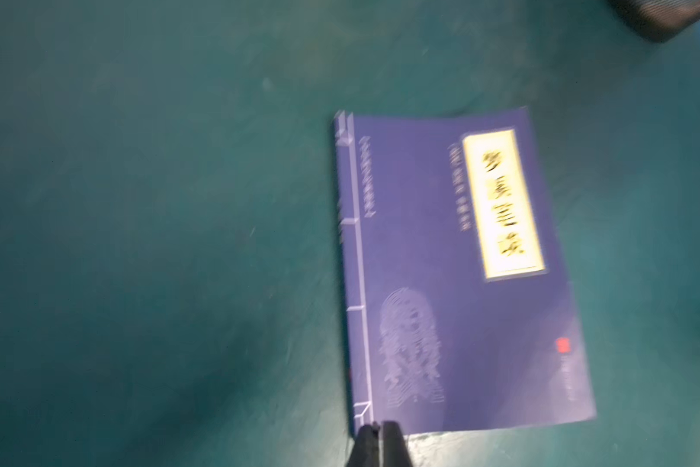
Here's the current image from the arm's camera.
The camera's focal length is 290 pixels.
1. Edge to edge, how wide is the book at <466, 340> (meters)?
0.133 meters.
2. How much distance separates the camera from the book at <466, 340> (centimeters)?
16.6 centimeters.
